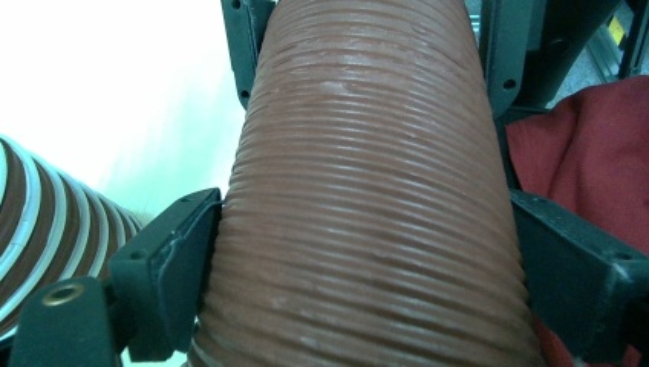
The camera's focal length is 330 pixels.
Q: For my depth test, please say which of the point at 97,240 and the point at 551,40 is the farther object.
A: the point at 551,40
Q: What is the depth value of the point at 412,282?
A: 5.2 centimeters
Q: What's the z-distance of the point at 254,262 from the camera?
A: 5.9 centimeters
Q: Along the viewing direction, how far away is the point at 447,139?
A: 6.4 centimeters
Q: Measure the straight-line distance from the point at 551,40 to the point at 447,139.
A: 39.7 centimeters
